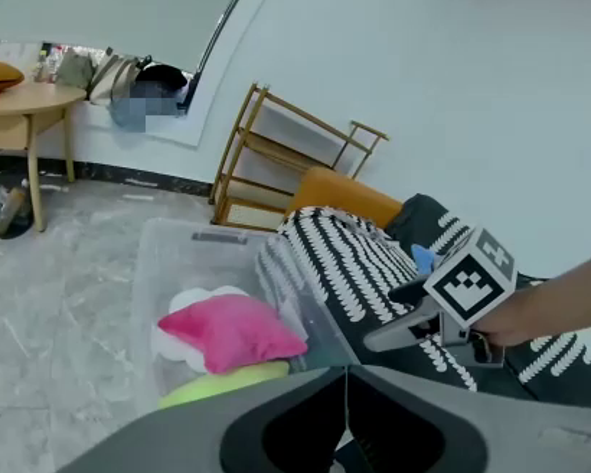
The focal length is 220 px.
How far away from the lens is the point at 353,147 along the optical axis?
1.491 meters

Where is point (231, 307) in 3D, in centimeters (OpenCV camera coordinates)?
(-15.7, 16.6, 50.7)

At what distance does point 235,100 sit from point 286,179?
23.72 inches

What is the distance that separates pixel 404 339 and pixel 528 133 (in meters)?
1.247

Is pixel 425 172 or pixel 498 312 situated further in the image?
pixel 425 172

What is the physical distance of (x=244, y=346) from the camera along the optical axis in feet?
1.432

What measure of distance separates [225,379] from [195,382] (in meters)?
0.070

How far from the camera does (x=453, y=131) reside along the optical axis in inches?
37.93

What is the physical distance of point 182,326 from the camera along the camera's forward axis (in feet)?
1.660

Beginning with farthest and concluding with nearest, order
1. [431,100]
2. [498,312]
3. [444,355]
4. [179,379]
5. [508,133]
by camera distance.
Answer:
[431,100]
[508,133]
[179,379]
[444,355]
[498,312]

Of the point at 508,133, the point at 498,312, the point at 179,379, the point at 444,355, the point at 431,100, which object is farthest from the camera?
the point at 431,100

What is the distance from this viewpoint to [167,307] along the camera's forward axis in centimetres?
67.2

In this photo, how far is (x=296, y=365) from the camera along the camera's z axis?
0.609 meters

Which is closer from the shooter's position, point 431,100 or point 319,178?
point 319,178

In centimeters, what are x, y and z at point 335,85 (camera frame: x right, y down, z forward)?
(20.0, -95.0, 121.7)

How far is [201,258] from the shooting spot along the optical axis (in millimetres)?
730

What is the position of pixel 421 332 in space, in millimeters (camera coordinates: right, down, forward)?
(142, 111, 203)

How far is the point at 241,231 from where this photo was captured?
74.0 cm

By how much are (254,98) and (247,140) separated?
1.181 ft

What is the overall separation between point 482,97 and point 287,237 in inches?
52.24

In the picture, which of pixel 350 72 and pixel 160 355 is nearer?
pixel 160 355

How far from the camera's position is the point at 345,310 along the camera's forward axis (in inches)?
20.97

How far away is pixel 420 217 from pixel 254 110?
926mm
